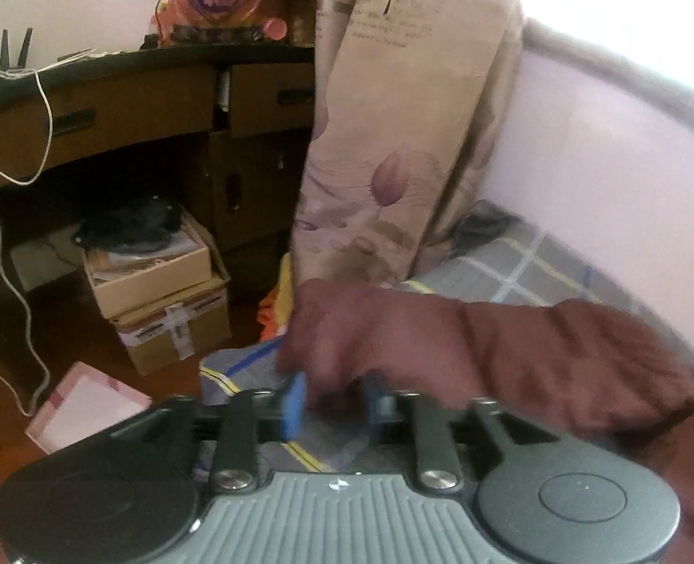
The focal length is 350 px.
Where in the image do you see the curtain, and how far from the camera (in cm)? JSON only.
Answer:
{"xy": [389, 145], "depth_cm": 48.1}

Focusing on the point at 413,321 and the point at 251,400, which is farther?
the point at 413,321

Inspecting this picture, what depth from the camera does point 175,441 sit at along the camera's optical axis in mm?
68

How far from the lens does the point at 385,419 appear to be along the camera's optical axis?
9.2 centimetres

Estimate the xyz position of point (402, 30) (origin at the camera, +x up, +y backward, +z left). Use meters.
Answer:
(0.354, -0.395, -0.081)

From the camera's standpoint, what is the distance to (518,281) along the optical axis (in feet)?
1.357

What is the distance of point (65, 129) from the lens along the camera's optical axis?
15.84 inches

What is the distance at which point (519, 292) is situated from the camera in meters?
0.396

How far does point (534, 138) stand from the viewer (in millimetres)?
500

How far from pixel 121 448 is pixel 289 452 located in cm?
15.5

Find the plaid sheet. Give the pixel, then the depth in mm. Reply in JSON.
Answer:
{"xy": [511, 272], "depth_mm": 425}

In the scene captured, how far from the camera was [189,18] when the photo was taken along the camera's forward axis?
503 millimetres

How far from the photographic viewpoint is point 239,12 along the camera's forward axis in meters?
0.522

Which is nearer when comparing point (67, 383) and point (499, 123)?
point (499, 123)

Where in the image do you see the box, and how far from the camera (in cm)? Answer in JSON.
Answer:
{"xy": [83, 404], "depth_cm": 61.6}

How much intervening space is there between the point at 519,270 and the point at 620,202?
0.786ft

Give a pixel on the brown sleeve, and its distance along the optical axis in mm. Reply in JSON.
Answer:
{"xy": [436, 352], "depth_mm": 235}

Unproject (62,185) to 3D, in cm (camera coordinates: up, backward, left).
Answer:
(27.2, -68.4, 76.5)

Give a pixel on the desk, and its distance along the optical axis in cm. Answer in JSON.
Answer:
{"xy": [130, 117], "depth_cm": 47.7}

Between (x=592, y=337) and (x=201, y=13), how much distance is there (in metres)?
0.812

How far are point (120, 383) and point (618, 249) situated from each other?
104.7 cm

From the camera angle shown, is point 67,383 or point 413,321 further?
point 67,383
